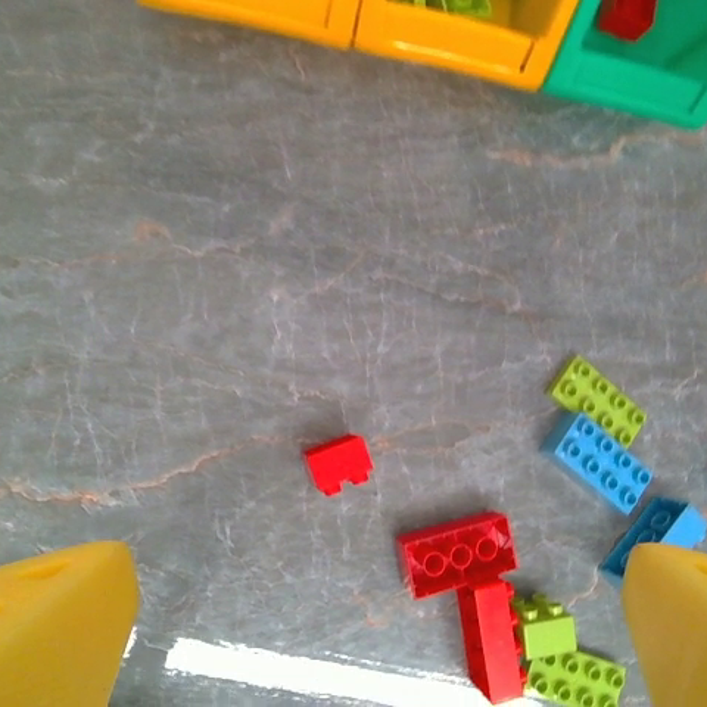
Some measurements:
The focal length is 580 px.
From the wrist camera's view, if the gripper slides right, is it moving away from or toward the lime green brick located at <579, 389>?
toward
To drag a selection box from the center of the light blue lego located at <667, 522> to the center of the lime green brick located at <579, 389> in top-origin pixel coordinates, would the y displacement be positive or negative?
negative
